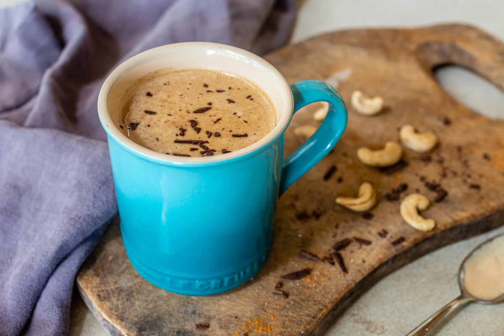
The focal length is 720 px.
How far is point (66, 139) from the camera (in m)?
0.392
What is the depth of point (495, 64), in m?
0.506
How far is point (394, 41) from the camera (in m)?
0.522
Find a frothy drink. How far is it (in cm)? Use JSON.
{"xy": [195, 113], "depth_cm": 33.4}
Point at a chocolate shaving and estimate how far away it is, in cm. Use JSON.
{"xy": [191, 141], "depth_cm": 31.9}
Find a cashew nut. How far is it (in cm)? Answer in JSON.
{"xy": [381, 155], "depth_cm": 41.9}
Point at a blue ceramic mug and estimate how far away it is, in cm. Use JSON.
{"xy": [208, 191], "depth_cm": 31.0}
